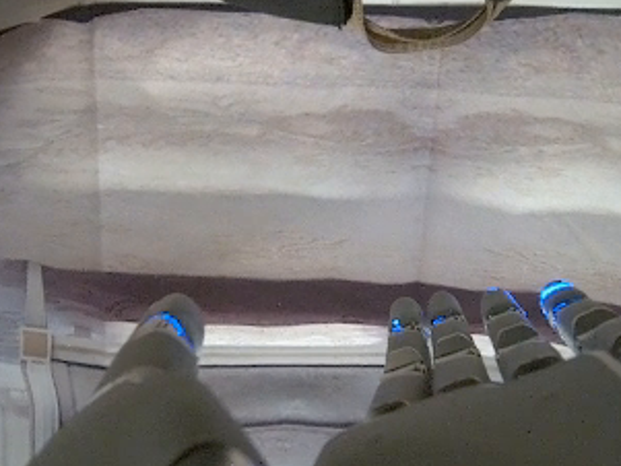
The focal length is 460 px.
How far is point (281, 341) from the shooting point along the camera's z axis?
0.346 metres

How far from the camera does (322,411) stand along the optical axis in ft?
1.193

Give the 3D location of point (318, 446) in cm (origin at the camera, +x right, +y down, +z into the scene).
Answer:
(0.7, 16.5, 37.0)

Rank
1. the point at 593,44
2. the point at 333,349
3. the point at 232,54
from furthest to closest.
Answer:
1. the point at 333,349
2. the point at 232,54
3. the point at 593,44

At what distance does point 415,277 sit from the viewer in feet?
1.081

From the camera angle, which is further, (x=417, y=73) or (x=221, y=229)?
(x=221, y=229)

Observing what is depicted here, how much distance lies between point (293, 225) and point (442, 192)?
106 mm

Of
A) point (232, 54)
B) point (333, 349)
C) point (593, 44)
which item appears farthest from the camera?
point (333, 349)

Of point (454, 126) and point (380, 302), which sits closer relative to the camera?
point (454, 126)

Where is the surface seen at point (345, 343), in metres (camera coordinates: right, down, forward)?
(0.028, 0.079, 0.347)

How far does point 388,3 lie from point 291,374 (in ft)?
0.819

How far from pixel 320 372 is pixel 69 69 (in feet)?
0.903

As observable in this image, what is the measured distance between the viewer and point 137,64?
32.9 centimetres

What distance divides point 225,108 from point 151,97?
0.170ft

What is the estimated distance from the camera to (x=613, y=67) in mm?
273

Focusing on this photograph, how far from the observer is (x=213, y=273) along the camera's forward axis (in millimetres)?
339

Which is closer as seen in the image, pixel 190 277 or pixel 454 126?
pixel 454 126

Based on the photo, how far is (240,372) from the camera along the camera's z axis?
0.355 meters

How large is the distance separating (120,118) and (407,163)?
0.203 m

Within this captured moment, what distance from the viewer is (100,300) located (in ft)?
1.158

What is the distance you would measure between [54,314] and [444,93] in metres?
0.325

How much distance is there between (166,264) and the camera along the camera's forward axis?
341 mm

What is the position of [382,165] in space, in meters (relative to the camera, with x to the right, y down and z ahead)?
(0.050, -0.041, 0.316)
